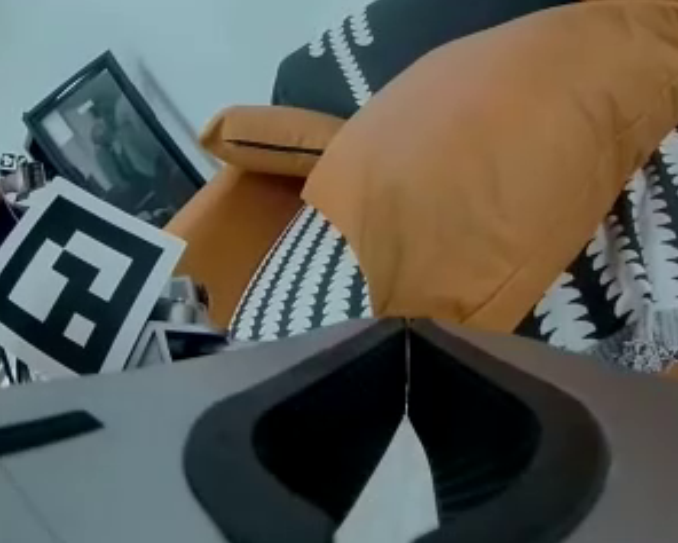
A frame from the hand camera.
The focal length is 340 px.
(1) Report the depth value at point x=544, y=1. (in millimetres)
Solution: 416
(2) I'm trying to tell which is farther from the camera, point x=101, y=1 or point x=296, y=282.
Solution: point x=101, y=1
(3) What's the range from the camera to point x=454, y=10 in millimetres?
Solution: 514
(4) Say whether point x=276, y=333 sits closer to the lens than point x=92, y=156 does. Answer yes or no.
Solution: yes
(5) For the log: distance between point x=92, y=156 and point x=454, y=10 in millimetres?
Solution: 1254
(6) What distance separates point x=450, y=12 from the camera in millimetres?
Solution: 521
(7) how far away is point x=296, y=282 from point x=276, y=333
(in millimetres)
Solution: 89
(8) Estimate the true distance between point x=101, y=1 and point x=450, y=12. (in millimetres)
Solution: 1211
